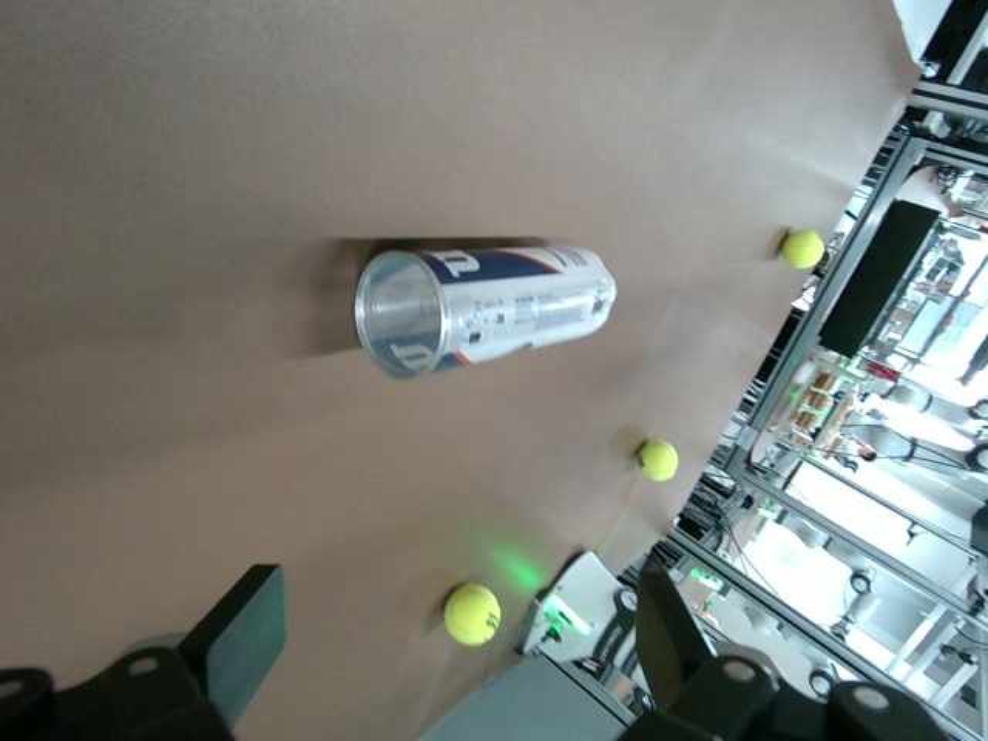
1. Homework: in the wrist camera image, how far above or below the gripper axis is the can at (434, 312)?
Up by 3.3 in
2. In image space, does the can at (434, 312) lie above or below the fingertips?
Above
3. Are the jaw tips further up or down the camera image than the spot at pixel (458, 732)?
Up
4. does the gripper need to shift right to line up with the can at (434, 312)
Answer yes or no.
No
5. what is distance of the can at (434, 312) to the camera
13.3 in
